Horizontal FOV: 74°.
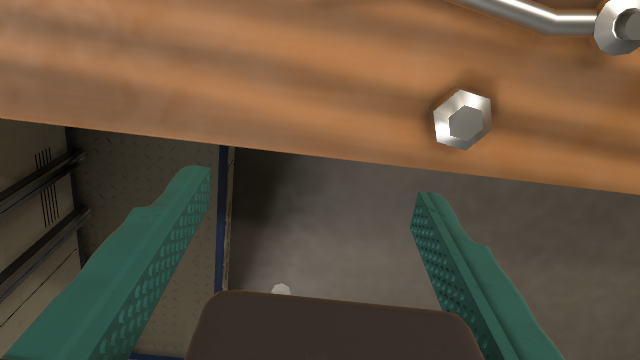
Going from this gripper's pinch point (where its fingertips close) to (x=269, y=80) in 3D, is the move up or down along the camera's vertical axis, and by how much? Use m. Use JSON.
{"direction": "up", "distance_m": 0.072}

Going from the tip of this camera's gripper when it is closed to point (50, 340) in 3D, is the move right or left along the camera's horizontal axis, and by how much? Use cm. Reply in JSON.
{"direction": "left", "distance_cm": 4.7}

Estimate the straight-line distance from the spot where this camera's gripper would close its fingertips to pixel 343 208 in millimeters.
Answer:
1022

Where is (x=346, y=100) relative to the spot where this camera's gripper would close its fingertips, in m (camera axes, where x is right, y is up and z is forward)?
(0.020, 0.060, 0.110)

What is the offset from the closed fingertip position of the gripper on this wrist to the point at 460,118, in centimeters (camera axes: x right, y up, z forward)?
(9.1, 4.6, 9.7)

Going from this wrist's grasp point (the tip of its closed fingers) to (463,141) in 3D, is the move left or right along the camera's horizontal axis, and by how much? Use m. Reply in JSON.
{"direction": "right", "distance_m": 0.095}

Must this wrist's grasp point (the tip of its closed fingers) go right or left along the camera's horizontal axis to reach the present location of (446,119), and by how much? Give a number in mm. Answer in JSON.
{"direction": "right", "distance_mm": 82}

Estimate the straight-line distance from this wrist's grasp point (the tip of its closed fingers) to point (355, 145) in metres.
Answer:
0.13

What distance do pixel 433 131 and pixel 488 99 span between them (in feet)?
0.13

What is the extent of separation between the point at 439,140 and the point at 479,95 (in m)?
0.04

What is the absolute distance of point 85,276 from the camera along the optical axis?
0.315ft

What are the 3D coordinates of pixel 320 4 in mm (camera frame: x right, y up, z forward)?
(0, 106, 256)

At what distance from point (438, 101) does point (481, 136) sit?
0.04 m

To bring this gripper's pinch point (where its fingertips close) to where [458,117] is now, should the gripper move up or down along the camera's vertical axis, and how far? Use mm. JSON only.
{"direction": "up", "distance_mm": 46}

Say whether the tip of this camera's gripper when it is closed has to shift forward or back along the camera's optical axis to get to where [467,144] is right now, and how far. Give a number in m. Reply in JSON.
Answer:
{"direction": "forward", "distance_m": 0.106}

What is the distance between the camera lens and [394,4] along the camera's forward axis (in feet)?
0.84

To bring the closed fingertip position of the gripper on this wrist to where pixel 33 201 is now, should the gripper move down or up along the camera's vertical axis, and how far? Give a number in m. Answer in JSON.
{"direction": "down", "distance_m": 0.034}

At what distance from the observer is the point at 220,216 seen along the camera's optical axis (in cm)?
101.4

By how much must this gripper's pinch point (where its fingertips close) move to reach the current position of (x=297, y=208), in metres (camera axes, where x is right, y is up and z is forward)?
(-0.060, -0.072, 1.016)

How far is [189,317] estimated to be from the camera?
113.4cm
